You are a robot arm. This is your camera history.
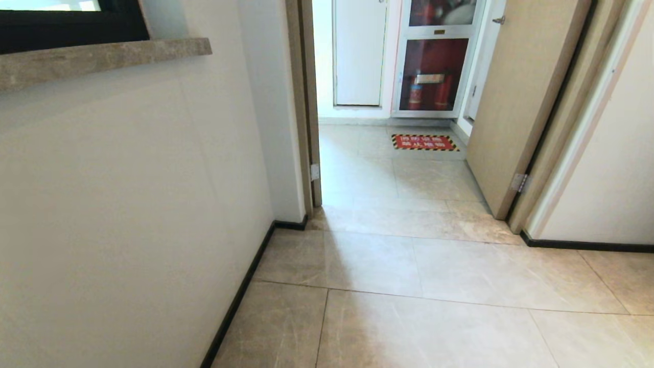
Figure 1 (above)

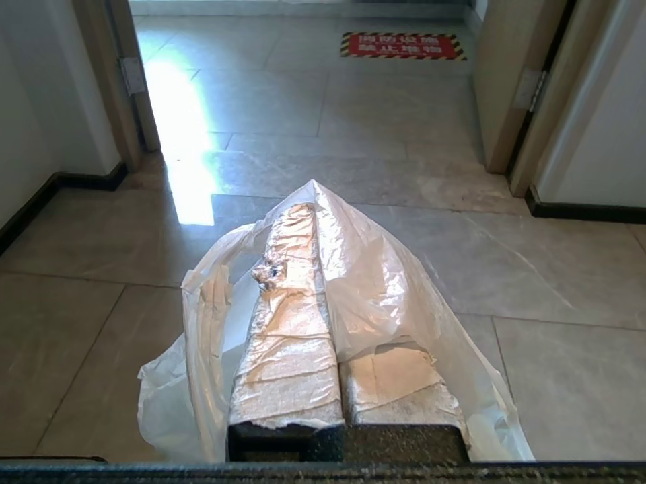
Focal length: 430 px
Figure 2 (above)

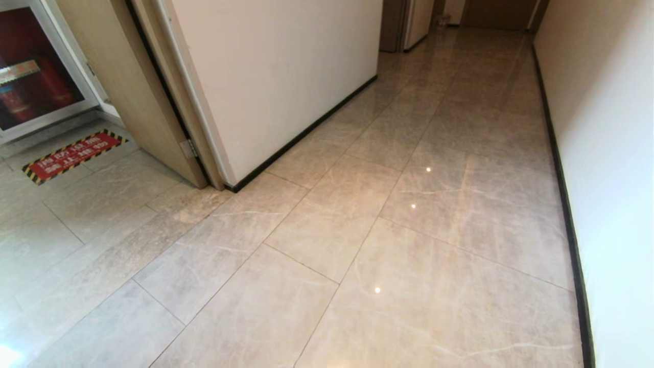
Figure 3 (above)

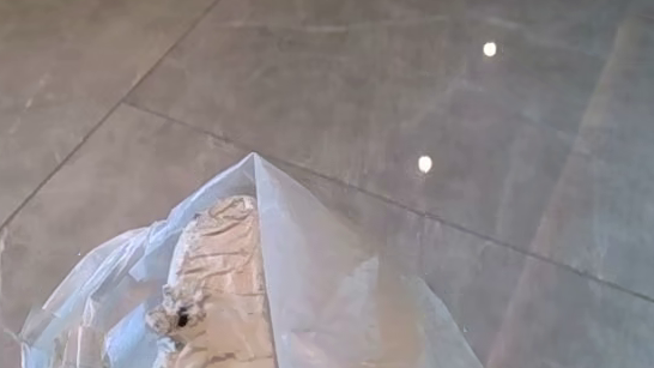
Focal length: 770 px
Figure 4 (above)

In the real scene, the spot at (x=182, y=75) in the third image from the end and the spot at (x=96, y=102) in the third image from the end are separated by 0.9 metres, point to point.
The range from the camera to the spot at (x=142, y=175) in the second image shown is 1.3 metres.
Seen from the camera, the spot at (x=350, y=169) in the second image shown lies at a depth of 1.4 metres.
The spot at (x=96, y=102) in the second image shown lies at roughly 1.1 metres from the camera.
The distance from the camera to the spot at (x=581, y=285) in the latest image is 1.0 metres.
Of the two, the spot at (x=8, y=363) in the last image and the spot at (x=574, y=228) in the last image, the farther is the spot at (x=574, y=228) in the last image.
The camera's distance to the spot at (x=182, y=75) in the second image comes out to 1.9 metres.
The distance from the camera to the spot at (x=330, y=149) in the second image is 1.5 metres.
